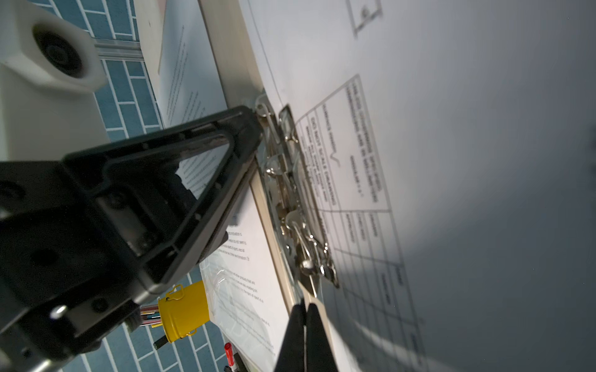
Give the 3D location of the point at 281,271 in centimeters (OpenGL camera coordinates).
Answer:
(-1.1, -4.0, -11.3)

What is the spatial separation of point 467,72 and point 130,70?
0.786 m

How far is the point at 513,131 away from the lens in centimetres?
3.7

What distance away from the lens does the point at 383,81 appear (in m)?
0.048

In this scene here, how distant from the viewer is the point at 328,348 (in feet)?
0.222

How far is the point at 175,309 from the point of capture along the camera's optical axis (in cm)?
44.9

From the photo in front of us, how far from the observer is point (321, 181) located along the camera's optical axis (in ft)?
0.244

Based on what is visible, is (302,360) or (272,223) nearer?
(302,360)

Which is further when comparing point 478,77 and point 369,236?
point 369,236

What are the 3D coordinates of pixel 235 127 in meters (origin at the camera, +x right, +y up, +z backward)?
(-0.029, 0.027, -0.092)

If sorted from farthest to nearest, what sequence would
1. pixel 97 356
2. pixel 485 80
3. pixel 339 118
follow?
pixel 97 356
pixel 339 118
pixel 485 80

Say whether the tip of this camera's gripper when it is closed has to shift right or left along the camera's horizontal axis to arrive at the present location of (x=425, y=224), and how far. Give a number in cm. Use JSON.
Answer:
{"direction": "right", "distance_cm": 3.1}

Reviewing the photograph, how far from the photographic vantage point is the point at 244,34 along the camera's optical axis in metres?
0.088

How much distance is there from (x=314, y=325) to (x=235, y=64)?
113 mm

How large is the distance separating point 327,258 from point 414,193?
47 mm

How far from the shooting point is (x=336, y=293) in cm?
8.7

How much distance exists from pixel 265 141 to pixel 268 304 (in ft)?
0.324

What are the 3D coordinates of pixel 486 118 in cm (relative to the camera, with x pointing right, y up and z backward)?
(3.4, 1.3, -3.8)

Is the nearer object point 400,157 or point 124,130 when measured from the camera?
point 400,157

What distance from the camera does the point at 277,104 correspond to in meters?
0.083

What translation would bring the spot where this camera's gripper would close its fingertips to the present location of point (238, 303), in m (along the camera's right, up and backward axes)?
(-0.056, -0.043, -0.094)

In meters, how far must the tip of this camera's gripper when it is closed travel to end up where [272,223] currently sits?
0.040

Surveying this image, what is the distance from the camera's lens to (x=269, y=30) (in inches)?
2.91

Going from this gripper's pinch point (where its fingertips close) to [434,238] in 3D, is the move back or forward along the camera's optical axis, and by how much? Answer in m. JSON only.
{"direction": "back", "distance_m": 0.044}

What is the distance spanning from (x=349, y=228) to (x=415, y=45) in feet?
0.158

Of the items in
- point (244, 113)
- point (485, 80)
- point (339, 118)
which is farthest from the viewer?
point (244, 113)

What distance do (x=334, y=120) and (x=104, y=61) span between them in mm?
773
